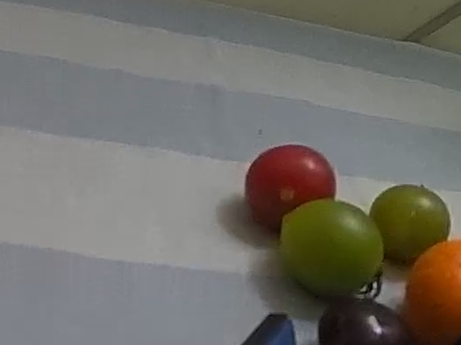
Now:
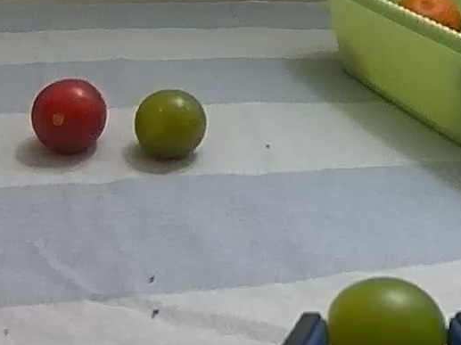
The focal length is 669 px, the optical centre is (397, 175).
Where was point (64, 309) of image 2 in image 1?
out of view
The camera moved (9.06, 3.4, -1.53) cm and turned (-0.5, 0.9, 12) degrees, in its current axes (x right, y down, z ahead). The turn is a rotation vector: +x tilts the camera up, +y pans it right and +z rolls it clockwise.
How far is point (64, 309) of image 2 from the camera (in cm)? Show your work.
Same point in image 1: out of view, so can't triangulate
Estimated depth ≈ 17.1 cm
